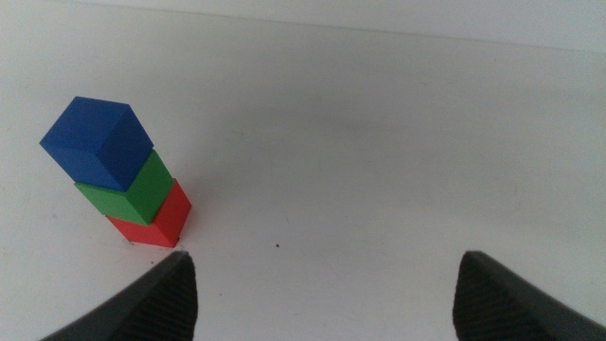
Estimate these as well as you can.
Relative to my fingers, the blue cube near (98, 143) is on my left.
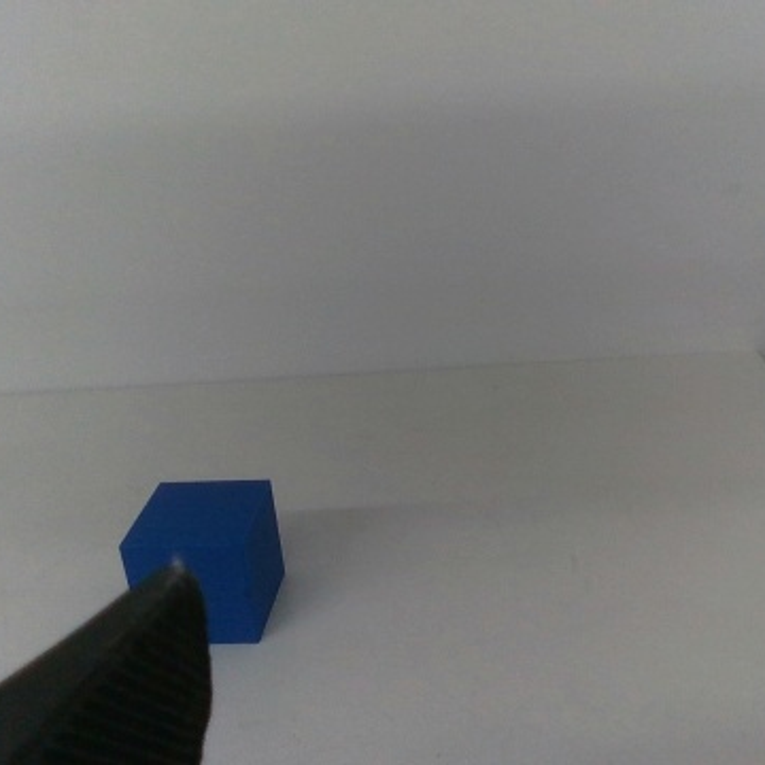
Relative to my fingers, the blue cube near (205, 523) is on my left.
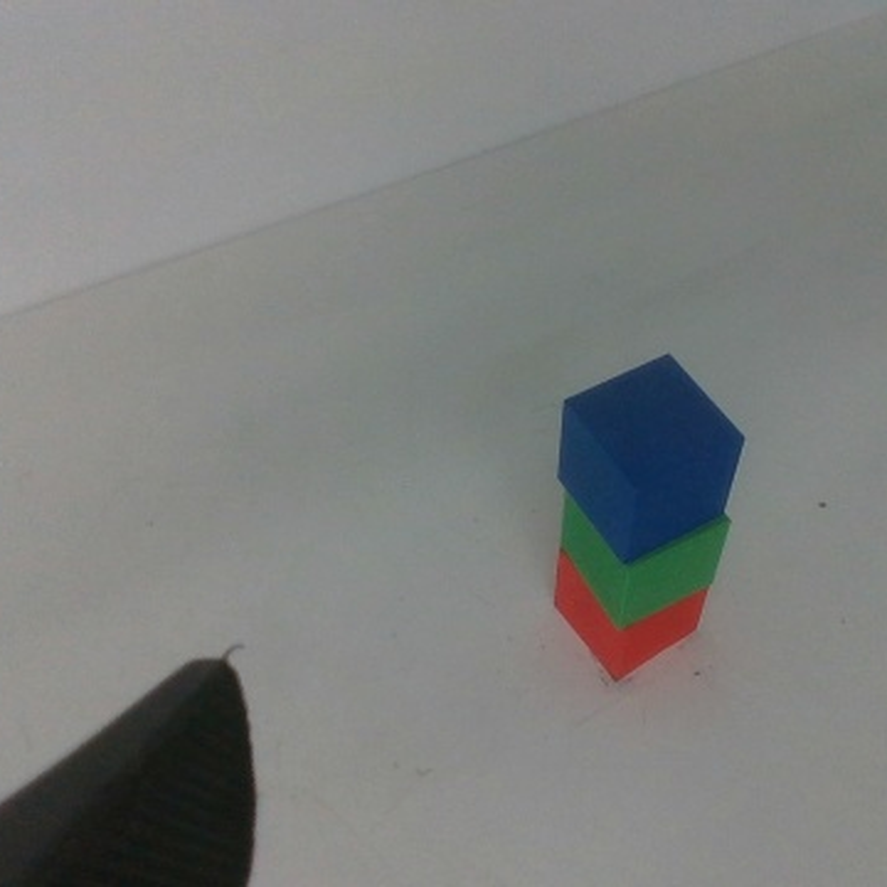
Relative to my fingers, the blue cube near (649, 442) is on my right.
